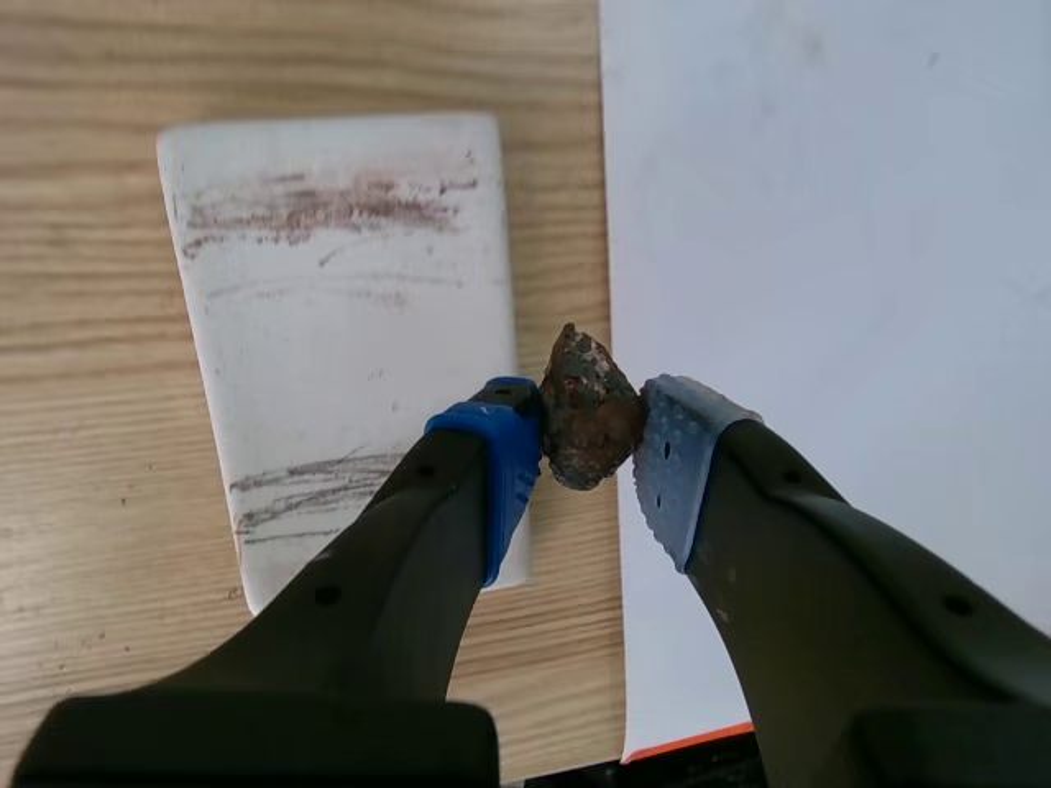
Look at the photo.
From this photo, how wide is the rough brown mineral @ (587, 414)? A gripper closing on the rough brown mineral @ (587, 414) needs an opening of about 0.8 inches.
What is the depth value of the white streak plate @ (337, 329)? Measured from the camera, the white streak plate @ (337, 329) is 4.7 inches away.
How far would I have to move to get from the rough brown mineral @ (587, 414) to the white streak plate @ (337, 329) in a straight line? The vector from the rough brown mineral @ (587, 414) to the white streak plate @ (337, 329) has a length of 2.0 inches.
